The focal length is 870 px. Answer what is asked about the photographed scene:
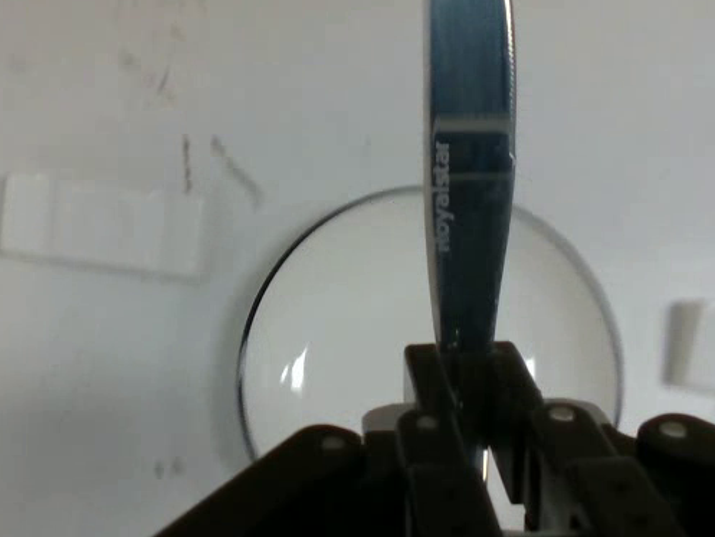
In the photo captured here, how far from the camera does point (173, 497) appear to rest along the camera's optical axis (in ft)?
1.435

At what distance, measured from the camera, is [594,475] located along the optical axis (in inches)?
4.83

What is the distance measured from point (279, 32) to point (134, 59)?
0.257ft

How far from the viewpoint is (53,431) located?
440mm

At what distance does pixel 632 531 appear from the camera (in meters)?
0.108

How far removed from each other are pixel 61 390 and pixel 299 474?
342 millimetres

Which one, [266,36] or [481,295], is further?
[266,36]

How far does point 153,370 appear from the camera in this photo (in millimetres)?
443

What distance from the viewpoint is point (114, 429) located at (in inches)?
17.31

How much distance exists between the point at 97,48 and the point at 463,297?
1.124 ft

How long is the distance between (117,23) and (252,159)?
0.103 meters

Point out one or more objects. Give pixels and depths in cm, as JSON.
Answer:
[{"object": "knife blade", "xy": [466, 166], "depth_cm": 17.5}]

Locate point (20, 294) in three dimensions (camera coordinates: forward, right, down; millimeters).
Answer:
(448, -175, 13)

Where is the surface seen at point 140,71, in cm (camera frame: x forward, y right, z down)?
(46.2, -11.5, -10.4)

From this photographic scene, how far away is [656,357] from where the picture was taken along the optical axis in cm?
45.2

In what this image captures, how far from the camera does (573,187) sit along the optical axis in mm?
459

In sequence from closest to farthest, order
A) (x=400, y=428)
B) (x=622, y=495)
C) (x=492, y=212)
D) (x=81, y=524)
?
(x=622, y=495) → (x=400, y=428) → (x=492, y=212) → (x=81, y=524)

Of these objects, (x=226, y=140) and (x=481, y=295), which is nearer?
(x=481, y=295)
